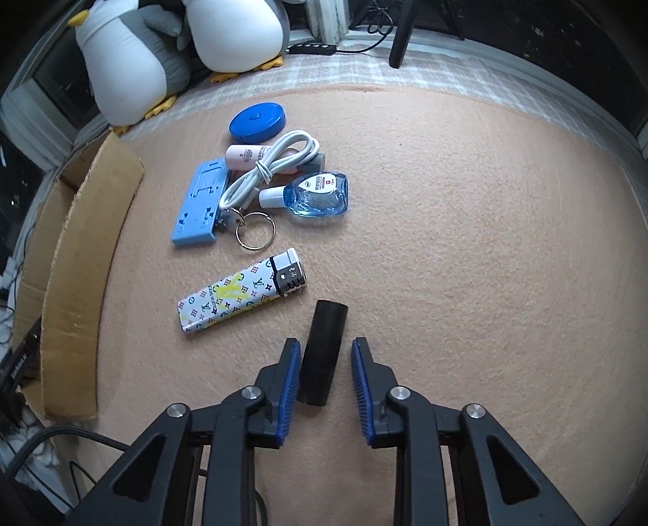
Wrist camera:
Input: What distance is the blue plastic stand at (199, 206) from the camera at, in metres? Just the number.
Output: 0.158
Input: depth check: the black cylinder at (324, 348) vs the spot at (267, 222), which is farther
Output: spot at (267, 222)
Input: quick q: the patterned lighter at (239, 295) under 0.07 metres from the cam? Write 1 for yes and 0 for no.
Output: 0
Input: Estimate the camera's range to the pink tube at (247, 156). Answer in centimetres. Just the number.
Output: 15.1
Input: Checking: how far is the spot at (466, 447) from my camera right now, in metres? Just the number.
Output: 0.056
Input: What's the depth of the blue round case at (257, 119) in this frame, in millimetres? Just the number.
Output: 173
